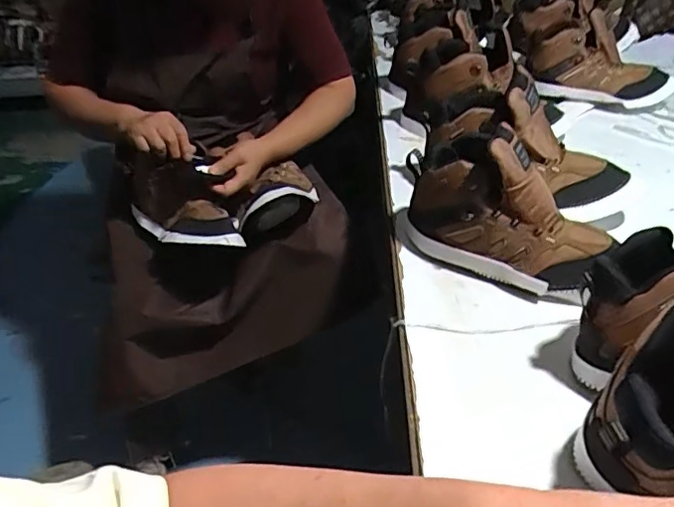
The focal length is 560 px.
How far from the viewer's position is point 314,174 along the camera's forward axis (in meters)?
1.079

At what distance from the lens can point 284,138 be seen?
972 millimetres

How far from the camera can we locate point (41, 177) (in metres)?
2.273

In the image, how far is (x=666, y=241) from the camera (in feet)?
1.764

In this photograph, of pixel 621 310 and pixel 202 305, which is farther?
pixel 202 305

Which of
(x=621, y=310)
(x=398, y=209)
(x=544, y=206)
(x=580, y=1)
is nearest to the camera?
(x=621, y=310)

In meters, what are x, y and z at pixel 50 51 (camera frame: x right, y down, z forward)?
(-1.218, -0.857, 2.382)

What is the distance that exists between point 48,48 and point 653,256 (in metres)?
2.547

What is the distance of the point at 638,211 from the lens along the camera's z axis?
30.77 inches

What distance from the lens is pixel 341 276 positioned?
986 mm

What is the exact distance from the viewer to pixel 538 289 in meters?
0.634

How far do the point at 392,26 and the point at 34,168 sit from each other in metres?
1.598

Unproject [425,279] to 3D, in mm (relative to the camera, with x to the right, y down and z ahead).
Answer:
(103, 31, 660)

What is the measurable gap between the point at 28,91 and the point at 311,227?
2016mm

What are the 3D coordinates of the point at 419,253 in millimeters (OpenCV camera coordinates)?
(103, 1, 705)

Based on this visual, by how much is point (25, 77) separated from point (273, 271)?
2.103 metres

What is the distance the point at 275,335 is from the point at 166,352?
188mm

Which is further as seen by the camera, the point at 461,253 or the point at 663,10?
the point at 663,10

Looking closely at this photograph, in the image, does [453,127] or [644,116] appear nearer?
[453,127]

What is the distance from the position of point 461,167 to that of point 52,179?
2.027 metres

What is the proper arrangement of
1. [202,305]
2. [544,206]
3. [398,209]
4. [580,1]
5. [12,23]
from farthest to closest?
1. [12,23]
2. [580,1]
3. [202,305]
4. [398,209]
5. [544,206]

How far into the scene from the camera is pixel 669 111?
1.140 metres

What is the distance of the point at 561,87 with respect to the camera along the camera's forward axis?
109.6 cm
